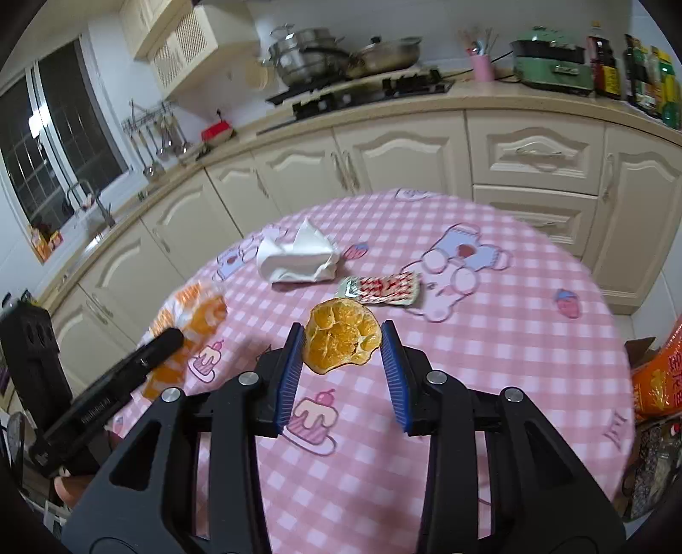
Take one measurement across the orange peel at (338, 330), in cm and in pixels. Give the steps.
True size ≈ 3.3 cm
Opposite edges: (331, 299), (347, 365)
Size in the image = √((347 - 331)² + (365 - 299)²) = 68 px
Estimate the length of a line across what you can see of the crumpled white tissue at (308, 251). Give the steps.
True size ≈ 9.1 cm
Opposite edges: (256, 253), (340, 250)
Size in the image = √((340 - 256)² + (253 - 250)²) = 84 px
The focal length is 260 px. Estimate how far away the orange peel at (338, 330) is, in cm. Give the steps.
Depth = focal length × true size / size in the image = 260 × 3.3 / 68 = 12.6 cm
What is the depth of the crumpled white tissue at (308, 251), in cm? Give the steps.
Depth = focal length × true size / size in the image = 260 × 9.1 / 84 = 28.2 cm
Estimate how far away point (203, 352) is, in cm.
25.4
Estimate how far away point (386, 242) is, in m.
0.300
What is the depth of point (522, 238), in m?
0.233
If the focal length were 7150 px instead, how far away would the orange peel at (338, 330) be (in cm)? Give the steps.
Depth = focal length × true size / size in the image = 7150 × 3.3 / 68 = 347.0 cm
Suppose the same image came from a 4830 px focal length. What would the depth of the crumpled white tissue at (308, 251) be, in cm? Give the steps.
Depth = focal length × true size / size in the image = 4830 × 9.1 / 84 = 523.2 cm
